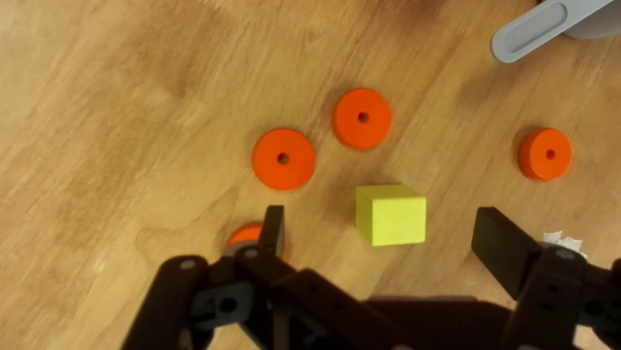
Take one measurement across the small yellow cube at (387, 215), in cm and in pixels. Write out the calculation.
Physical size ~ 4.2 cm
Edge pixels: (355, 215), (425, 215)
Apparent size = 425 - 355 = 70 px
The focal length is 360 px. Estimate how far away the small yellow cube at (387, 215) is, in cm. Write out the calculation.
Depth = focal length * physical size / apparent size = 360 * 4.2 / 70 = 21.6 cm
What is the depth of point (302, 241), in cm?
22.5
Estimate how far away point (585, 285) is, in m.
0.108
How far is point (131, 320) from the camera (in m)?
0.206
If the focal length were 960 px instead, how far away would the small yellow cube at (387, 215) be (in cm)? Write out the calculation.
Depth = focal length * physical size / apparent size = 960 * 4.2 / 70 = 57.6 cm
